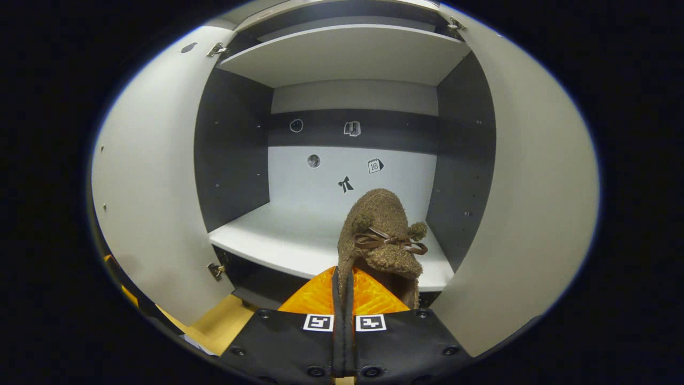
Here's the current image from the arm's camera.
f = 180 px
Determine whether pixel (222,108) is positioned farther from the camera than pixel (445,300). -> yes
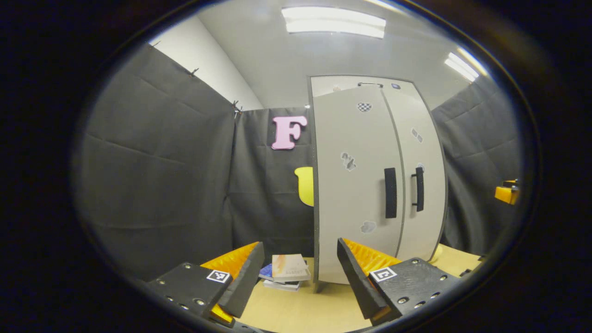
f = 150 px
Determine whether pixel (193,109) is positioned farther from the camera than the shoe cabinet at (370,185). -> yes
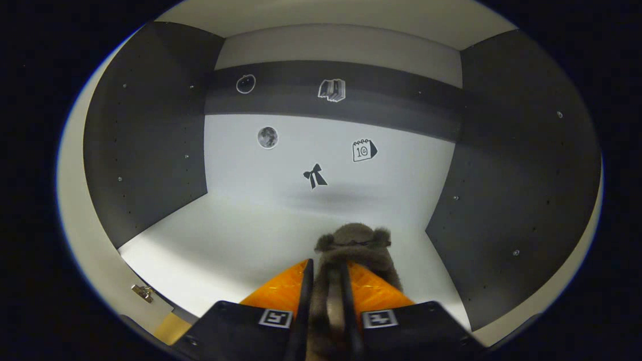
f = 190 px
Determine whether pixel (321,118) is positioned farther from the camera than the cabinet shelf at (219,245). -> yes
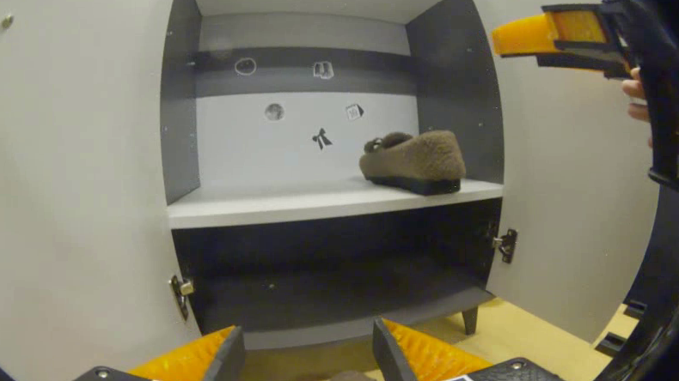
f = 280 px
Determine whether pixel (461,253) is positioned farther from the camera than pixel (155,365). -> yes
